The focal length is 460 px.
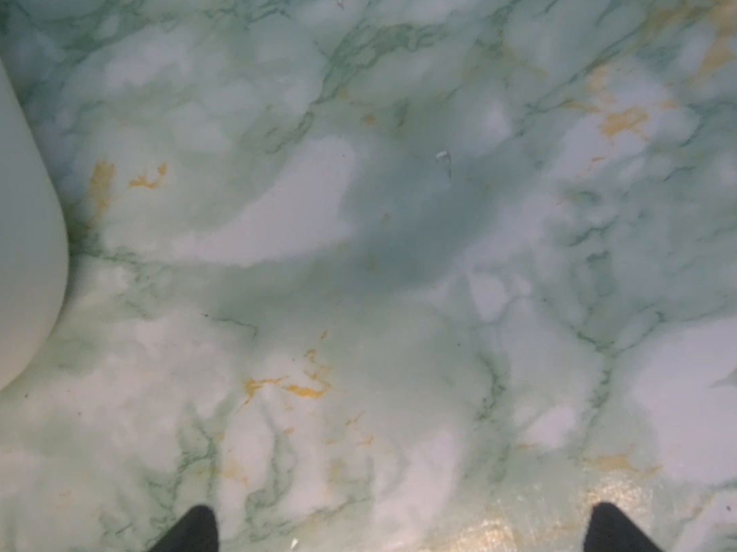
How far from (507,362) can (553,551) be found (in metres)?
0.057

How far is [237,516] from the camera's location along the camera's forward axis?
152mm

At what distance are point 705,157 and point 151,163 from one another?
0.168 m

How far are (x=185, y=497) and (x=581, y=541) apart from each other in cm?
12.6

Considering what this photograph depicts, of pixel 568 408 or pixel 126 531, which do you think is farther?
pixel 126 531

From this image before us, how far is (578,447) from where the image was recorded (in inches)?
5.40

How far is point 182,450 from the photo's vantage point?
153mm

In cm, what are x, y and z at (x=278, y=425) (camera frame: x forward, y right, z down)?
(14.9, -2.8, 4.5)

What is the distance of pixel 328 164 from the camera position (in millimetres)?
142

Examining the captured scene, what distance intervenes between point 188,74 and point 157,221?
44 millimetres

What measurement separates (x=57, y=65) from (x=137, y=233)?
0.186 ft

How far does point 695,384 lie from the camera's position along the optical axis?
132 millimetres

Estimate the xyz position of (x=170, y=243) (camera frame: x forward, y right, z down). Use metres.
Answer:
(0.150, -0.063, -0.010)

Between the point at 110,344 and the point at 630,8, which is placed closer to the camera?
the point at 630,8

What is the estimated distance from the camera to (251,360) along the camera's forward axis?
0.488 feet

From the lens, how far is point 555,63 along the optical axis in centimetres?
13.2

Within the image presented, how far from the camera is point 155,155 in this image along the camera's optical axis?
0.149 meters

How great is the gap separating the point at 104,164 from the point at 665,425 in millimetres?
190

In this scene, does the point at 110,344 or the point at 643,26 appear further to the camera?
the point at 110,344

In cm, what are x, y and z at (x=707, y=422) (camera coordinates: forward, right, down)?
(13.2, 10.1, 4.1)

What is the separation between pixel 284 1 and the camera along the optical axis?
0.141m
